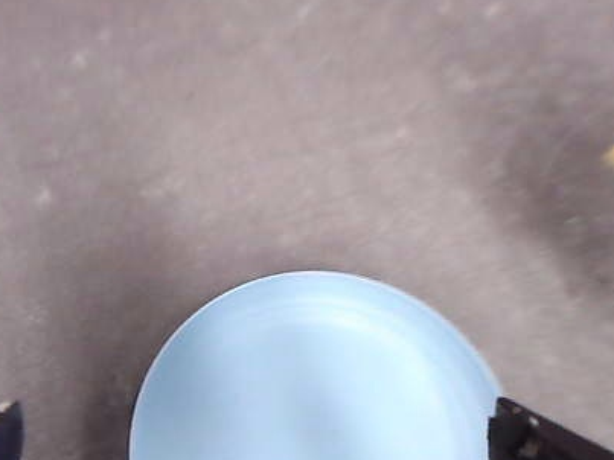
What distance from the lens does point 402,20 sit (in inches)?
23.30

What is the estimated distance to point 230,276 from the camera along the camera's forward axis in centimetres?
43.2

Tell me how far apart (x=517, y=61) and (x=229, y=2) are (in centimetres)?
23.7

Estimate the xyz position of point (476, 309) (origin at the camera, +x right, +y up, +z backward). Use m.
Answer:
(0.105, -0.050, -0.438)

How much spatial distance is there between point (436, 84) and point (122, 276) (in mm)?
287

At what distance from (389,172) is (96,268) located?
0.21m

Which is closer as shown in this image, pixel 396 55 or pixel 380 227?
pixel 380 227

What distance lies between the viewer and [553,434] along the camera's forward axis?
114 millimetres

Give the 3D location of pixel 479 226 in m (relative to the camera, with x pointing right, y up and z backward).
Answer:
(0.116, 0.002, -0.478)

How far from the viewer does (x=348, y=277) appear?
0.41m

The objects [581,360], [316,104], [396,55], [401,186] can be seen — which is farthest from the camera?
[396,55]

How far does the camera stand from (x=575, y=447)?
109 millimetres

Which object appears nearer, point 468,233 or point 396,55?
point 468,233

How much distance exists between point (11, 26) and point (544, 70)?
41.9cm

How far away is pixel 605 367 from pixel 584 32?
1.016 feet

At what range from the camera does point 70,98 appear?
503mm

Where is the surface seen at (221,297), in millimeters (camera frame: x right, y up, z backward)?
(-49, -39, -394)

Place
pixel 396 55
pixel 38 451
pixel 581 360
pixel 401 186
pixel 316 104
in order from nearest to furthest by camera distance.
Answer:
pixel 38 451 < pixel 581 360 < pixel 401 186 < pixel 316 104 < pixel 396 55

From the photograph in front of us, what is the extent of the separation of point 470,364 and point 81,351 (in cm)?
22.2

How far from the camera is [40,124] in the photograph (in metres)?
0.49

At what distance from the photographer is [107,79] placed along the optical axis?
1.698 ft

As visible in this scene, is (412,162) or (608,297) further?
(412,162)

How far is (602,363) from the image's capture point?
42.6 centimetres
